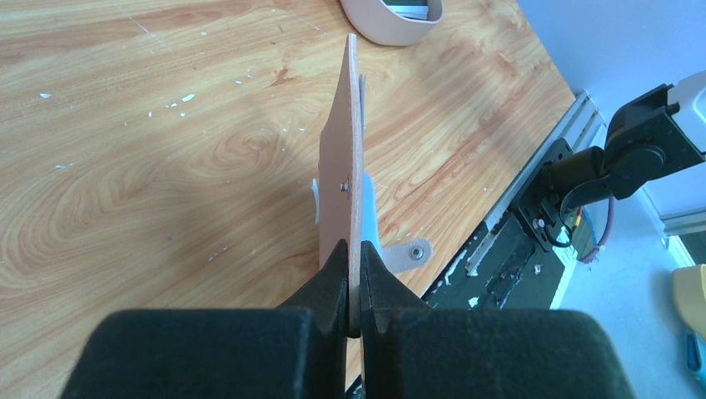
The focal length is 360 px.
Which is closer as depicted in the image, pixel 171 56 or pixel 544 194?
pixel 171 56

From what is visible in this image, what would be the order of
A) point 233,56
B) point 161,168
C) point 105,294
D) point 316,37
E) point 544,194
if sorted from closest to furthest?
point 105,294, point 161,168, point 233,56, point 316,37, point 544,194

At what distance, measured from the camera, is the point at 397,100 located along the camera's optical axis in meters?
0.34

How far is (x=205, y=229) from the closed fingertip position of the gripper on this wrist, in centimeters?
10.8

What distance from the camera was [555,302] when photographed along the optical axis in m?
0.38

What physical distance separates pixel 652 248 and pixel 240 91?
2.229 ft

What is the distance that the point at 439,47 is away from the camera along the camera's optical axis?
1.353ft

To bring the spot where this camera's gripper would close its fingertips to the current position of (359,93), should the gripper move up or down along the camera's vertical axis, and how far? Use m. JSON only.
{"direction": "up", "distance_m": 0.055}

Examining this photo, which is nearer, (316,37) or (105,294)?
(105,294)

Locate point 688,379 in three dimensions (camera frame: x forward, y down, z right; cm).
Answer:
(51.1, 25.3, 47.3)

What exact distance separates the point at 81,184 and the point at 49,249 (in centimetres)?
3.5

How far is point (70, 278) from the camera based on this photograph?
0.17m

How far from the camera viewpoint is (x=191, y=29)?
243 mm

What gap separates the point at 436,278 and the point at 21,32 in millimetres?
310

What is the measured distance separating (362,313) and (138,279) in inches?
6.16

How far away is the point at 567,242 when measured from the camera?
1.419ft

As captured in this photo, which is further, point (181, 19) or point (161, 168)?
point (181, 19)

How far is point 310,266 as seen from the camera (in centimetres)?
24.0

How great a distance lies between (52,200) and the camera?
17.4 centimetres

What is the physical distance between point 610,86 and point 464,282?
542 mm

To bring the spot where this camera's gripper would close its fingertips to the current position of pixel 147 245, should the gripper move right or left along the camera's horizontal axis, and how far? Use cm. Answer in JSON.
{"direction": "left", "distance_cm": 11.2}

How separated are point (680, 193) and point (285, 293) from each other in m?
0.74

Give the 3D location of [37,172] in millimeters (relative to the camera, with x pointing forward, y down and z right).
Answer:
(174, -15, -157)

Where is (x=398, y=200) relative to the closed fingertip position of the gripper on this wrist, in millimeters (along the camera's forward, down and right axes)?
(153, -21, 33)

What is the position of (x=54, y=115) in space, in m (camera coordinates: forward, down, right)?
(0.185, -0.045, -0.159)

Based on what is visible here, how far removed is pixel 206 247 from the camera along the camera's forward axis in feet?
0.68

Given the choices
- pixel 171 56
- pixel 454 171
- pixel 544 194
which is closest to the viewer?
pixel 171 56
